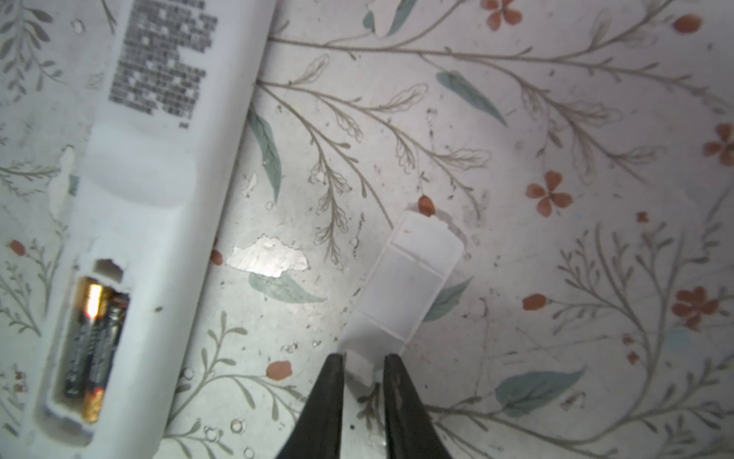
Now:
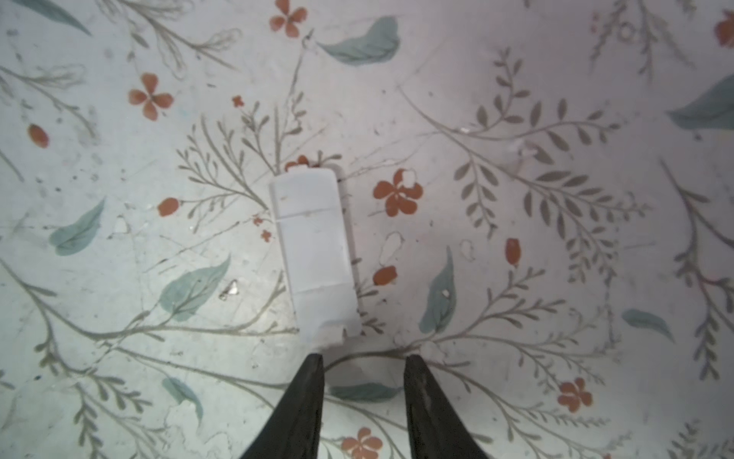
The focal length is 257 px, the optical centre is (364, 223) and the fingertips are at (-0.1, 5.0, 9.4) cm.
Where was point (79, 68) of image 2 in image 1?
[485, 154]
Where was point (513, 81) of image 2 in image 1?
out of view
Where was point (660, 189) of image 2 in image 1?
out of view
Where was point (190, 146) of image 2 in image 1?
[576, 249]
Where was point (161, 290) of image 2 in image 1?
[501, 381]
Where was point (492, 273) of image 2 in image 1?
out of view
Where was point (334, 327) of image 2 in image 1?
out of view
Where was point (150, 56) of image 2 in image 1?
[561, 156]
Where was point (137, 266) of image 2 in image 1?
[483, 351]
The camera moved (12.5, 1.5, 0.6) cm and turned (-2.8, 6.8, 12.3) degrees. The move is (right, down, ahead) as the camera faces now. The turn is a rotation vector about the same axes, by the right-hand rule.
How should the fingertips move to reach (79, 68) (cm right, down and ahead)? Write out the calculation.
Same point in image 1: (485, 154)
Lens distortion: small
With the camera's turn undone = (485, 154) rotated by (2.8, -6.8, -12.3) degrees = (433, 123)
Disparity in x = 433 - 79 = 354 px
Pixels from centre = 433 - 364 = 69 px
Depth = (focal length · move right - pixels from centre · move ahead) / disparity = (257 · 12.5 - 69 · 0.6) / 354 = (3212.5 - 41.4) / 354 = 3171.1 / 354 = 9.0 cm
Right of the camera ≈ -10.1 cm
Down from the camera ≈ -5.1 cm
Offset = (right, down, depth) - fingertips = (-10.1, -5.1, 9.0) - (-0.1, 5.0, 9.4) = (-10.0, -10.1, -0.4) cm
Between the fingers? no
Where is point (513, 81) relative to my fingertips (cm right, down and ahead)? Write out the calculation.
Same point in image 1: out of view, so can't triangulate
Estimated depth ≈ 9.1 cm
Right of the camera ≈ 5.3 cm
Down from the camera ≈ -4.7 cm
Offset = (right, down, depth) - fingertips = (5.3, -4.7, 9.1) - (-0.1, 5.0, 9.4) = (5.4, -9.7, -0.3) cm
Between the fingers? no
